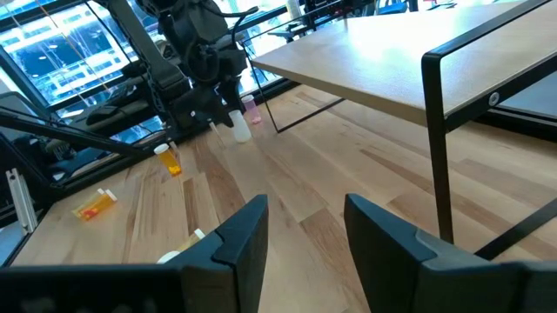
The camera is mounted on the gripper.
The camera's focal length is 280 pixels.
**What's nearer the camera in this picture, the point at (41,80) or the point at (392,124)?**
point at (392,124)

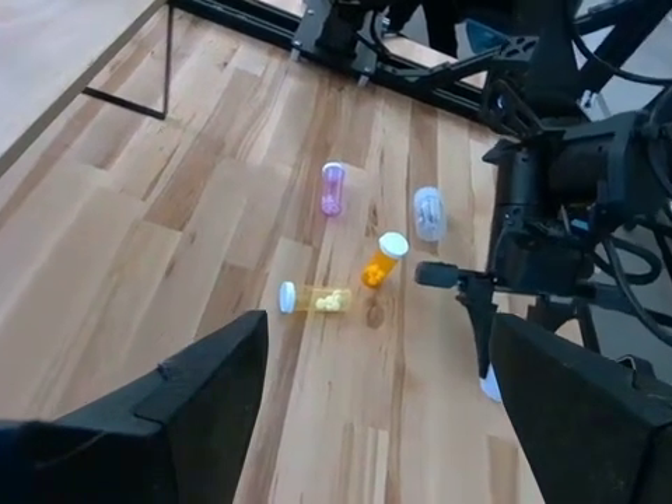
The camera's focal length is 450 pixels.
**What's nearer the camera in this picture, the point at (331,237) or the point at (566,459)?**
point at (566,459)

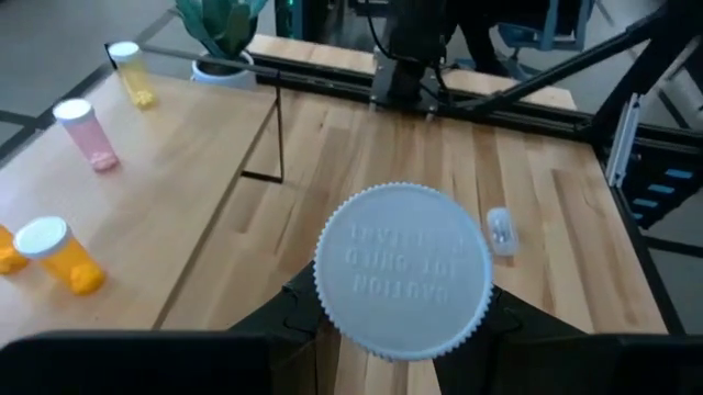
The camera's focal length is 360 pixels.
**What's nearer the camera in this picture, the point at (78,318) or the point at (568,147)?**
point at (78,318)

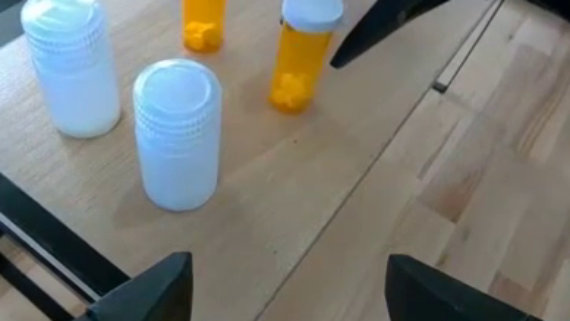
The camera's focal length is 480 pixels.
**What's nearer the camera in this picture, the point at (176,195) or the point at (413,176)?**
point at (176,195)

